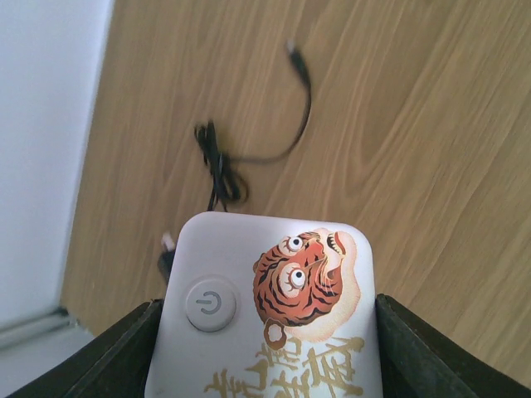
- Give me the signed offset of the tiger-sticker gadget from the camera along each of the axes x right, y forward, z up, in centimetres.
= [1.1, 8.4, -2.4]
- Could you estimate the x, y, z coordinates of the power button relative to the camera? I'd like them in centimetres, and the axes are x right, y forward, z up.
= [-1.3, 8.1, -2.4]
